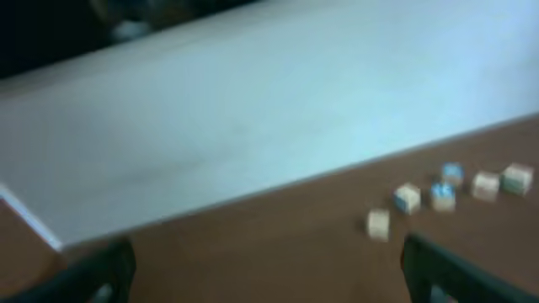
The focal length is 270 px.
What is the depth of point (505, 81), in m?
0.61
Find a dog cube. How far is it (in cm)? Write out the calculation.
Position in the image: (407, 193)
Opposite edges: (395, 199), (419, 199)
Size in pixels = 419 − 395 = 24 px
True size ≈ 4.1 cm
Depth = focal length × true size ÷ size in pixels = 270 × 4.1 ÷ 24 = 46.1 cm
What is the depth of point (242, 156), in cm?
62.2
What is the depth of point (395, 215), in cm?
48.3
